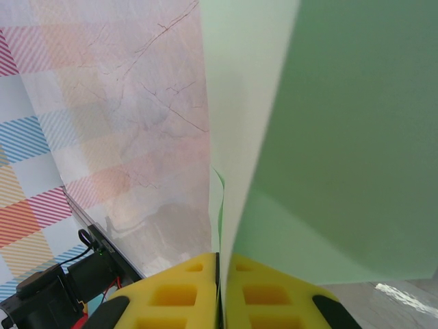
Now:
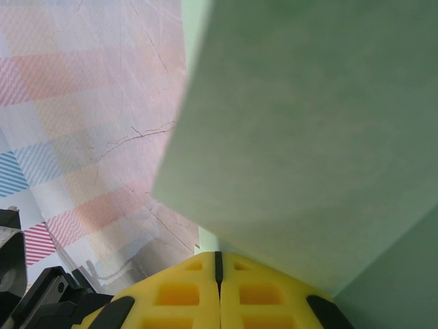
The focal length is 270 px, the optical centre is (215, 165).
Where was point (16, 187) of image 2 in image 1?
[37, 150]
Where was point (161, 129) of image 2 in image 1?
[184, 14]
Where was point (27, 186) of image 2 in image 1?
[48, 151]
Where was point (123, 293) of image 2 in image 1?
on the gripper
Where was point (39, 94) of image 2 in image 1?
[71, 32]
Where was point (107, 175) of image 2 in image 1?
[132, 90]
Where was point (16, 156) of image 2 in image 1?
[39, 119]
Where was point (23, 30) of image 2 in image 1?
out of view
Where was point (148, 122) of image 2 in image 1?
[173, 11]
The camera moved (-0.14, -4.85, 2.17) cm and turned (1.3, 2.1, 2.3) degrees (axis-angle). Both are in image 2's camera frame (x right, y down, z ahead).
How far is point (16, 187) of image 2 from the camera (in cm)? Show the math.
Same point in image 1: (37, 150)
Lens distortion: small
Corrected for the turn = (37, 150) rotated by (-1.3, -2.1, -2.3) degrees = (22, 163)
Shift in y = 163 − 187 = -24 px
Pixels from centre = 163 − 165 = -2 px
Depth = (focal length × move down − pixels from centre × move ahead) / shift = (270 × (-4.85) − (-2) × 2.17) / (-24) = (-1309.5 − (-4.34)) / (-24) = -1305.16 / (-24) = 54.4 cm
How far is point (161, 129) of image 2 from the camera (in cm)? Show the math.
Same point in image 1: (184, 14)
Lens distortion: small
Corrected for the turn = (184, 14) rotated by (-1.3, -2.1, -2.3) degrees = (168, 23)
Shift in y = 23 − 129 = -106 px
Pixels from centre = 23 − 165 = -142 px
Depth = (focal length × move down − pixels from centre × move ahead) / shift = (270 × (-4.85) − (-142) × 2.17) / (-106) = (-1309.5 − (-308.14)) / (-106) = -1001.36 / (-106) = 9.4 cm
